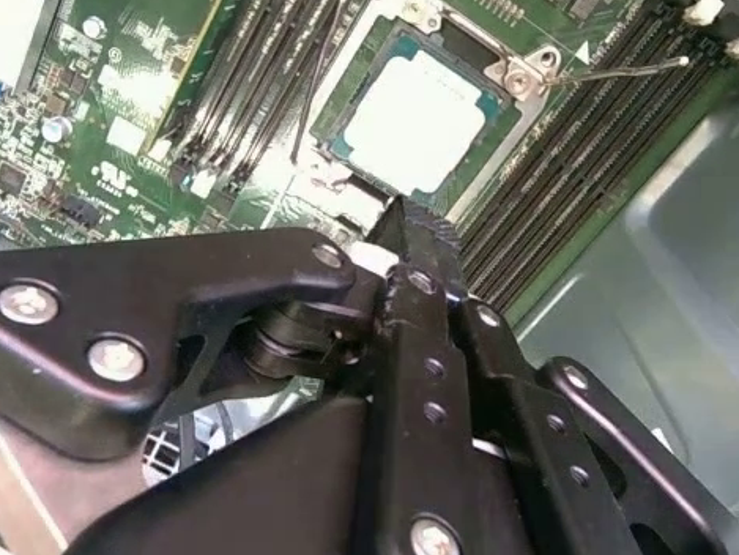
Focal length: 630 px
Query: So how far away from us is the spot at pixel column 700, row 33 in this picture?
Result: About 21.6 cm
Query: If I'm looking through this camera, how far away is the spot at pixel column 25, row 172?
Result: About 26.5 cm
Query: what is distance of the spot at pixel column 70, row 278 to the camera
Result: About 7.9 cm
Query: Range to the spot at pixel column 334, row 202?
Result: About 26.1 cm
Query: Give an estimate of the distance between the spot at pixel column 25, row 172 and the spot at pixel column 724, row 473.
Result: About 27.6 cm
Query: What depth does the camera see the spot at pixel column 172, row 522 at?
Result: About 6.1 cm
